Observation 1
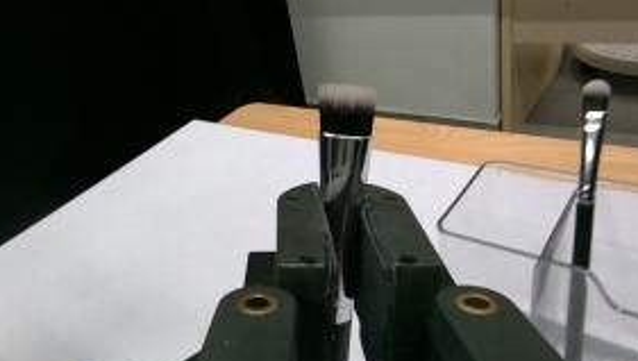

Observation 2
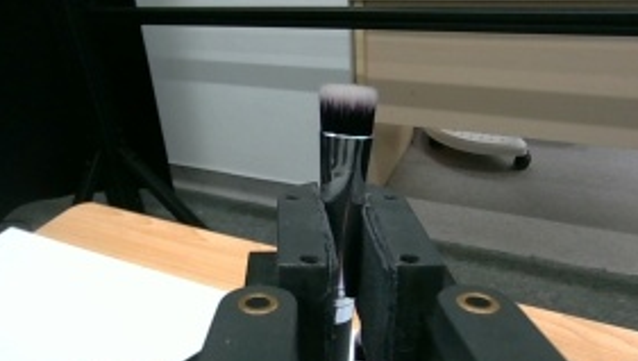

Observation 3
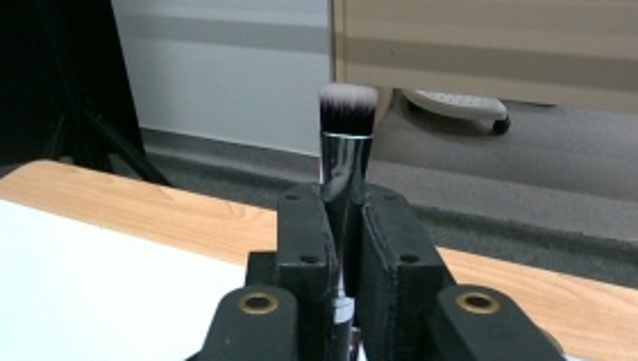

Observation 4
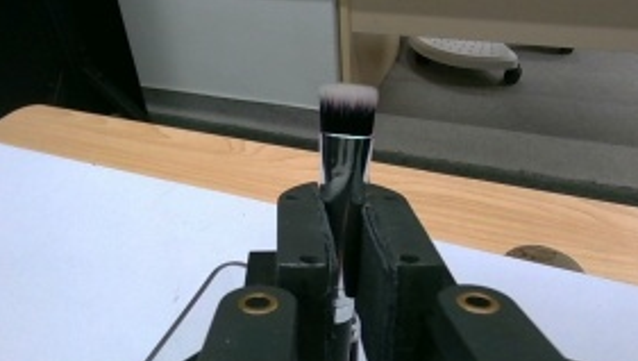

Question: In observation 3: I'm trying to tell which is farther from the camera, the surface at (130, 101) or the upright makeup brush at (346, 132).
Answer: For the surface at (130, 101) versus the upright makeup brush at (346, 132), the deeper object is the surface at (130, 101).

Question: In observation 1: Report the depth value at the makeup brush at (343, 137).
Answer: Relative to the camera, the makeup brush at (343, 137) sits at a depth of 99 millimeters.

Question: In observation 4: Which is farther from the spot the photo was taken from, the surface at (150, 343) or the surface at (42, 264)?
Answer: Between the surface at (150, 343) and the surface at (42, 264), the one lying at greater depth is the surface at (42, 264).

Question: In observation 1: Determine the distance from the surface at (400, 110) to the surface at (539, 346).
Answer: The vector from the surface at (400, 110) to the surface at (539, 346) has a length of 1714 millimeters.

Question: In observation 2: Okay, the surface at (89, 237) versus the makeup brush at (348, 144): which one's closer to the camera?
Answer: In the depth comparison of the surface at (89, 237) and the makeup brush at (348, 144), the closer one is the makeup brush at (348, 144).

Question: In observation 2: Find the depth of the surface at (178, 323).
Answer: From where the picture was taken, the surface at (178, 323) is about 404 millimeters away.

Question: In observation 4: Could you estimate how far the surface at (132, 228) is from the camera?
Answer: Seen from the camera, the surface at (132, 228) lies at a depth of 338 millimeters.

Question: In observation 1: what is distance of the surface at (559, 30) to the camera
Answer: The camera is separated from the surface at (559, 30) by 1348 millimeters.

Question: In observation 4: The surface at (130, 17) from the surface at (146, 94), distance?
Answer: Going straight from the surface at (130, 17) to the surface at (146, 94) covers 278 millimeters.

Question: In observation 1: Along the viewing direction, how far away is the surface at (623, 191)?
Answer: The scene depth at the surface at (623, 191) is 224 millimeters.

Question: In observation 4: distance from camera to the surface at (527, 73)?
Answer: The distance between the camera and the surface at (527, 73) comes out to 1821 millimeters.

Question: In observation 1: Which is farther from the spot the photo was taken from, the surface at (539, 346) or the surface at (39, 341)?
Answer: Comparing the surface at (39, 341) and the surface at (539, 346), the more distant object is the surface at (39, 341).

